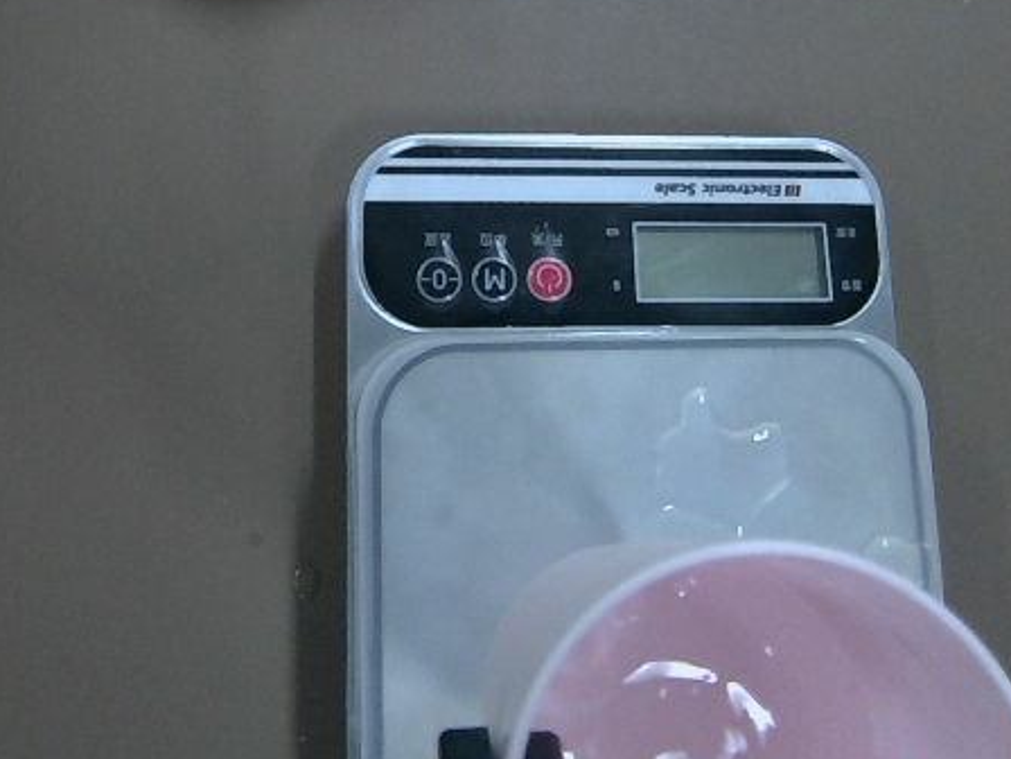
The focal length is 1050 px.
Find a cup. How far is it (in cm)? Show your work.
Pixel: (761, 672)
Edge pixels: (495, 651), (987, 651)
Size in the image = 987 - 495 = 492 px
Actual size ~ 9.4 cm
Distance from the camera = focal length * actual size / size in the image = 1050 * 9.4 / 492 = 20.1 cm
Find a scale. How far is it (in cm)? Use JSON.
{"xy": [603, 425], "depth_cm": 25.6}
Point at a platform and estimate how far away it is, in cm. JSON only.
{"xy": [727, 457], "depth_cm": 25.8}
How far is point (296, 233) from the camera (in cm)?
29.1
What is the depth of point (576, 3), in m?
0.312
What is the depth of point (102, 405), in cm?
27.8
